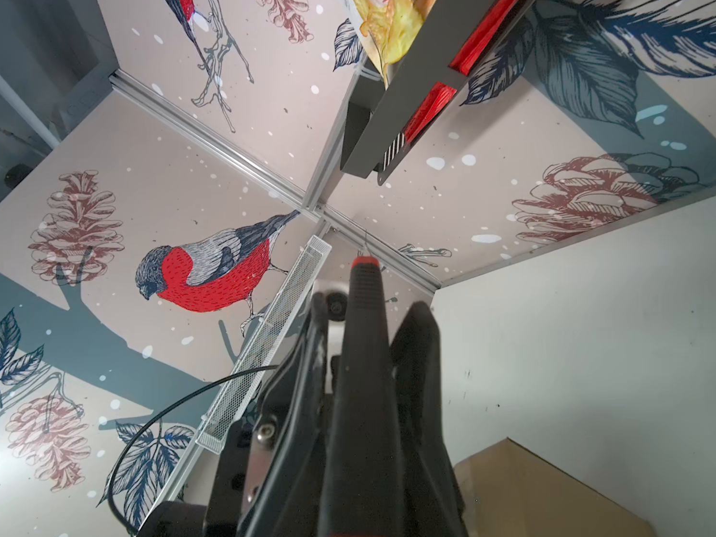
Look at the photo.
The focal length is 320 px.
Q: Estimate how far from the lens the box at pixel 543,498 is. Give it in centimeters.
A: About 22cm
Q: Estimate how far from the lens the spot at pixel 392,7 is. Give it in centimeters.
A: About 28cm
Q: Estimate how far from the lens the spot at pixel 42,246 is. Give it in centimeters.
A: About 70cm
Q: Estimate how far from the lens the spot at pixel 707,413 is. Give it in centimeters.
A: About 28cm
